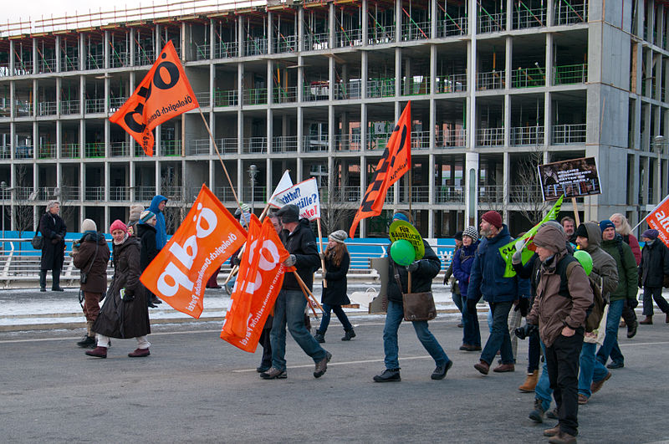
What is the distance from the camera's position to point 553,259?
6.54m

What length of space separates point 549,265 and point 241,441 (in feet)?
9.55

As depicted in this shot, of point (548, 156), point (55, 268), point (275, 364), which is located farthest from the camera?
point (548, 156)

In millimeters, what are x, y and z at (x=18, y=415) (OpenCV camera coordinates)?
(-2752, 1691, 6801)

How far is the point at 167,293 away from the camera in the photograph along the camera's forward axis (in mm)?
9320

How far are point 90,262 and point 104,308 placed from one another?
3.36 ft

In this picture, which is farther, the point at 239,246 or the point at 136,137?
the point at 136,137

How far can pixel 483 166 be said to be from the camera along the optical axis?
161ft

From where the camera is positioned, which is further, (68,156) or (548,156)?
(68,156)

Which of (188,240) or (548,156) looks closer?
(188,240)

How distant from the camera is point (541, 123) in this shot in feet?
159

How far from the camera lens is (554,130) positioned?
43.8 metres

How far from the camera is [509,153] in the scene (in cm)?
4453

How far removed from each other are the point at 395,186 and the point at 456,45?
29.6ft

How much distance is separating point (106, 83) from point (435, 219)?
25429mm

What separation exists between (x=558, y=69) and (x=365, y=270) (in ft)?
84.6

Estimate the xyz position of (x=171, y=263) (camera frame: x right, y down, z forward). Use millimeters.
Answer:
(-1952, 502, 9359)

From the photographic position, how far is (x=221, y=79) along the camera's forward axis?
5562 cm

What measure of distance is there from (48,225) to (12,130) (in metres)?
46.6

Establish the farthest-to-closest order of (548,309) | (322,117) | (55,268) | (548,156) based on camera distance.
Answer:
(322,117)
(548,156)
(55,268)
(548,309)

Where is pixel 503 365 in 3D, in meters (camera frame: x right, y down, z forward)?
(2.02, 1.72, 9.33)

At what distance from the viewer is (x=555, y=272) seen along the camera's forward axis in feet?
21.4

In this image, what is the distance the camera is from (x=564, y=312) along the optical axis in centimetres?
644
